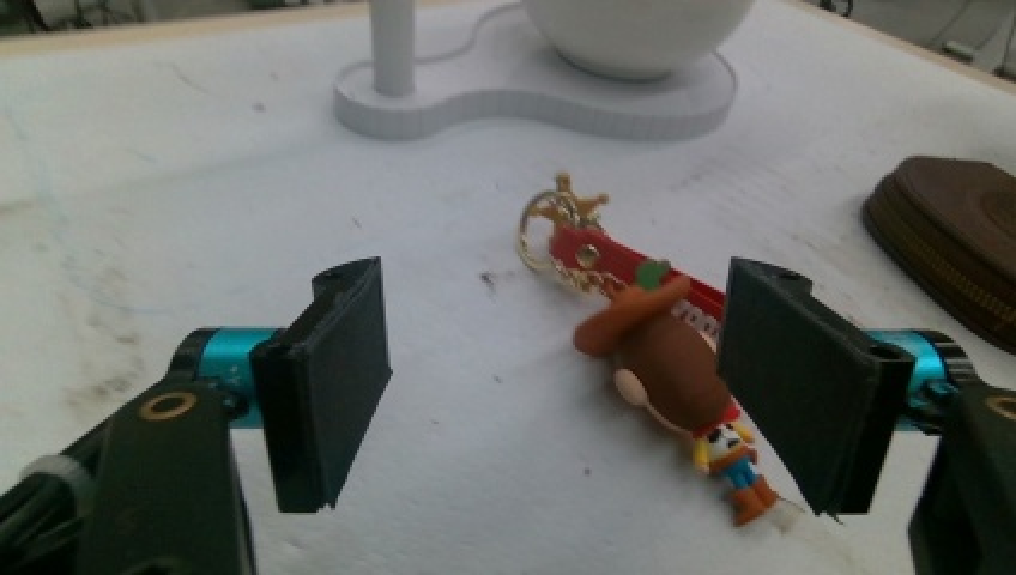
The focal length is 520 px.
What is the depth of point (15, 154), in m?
0.21
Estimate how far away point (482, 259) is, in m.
0.20
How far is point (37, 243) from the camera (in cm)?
17.7
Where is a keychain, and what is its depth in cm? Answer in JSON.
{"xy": [655, 329], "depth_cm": 15.5}
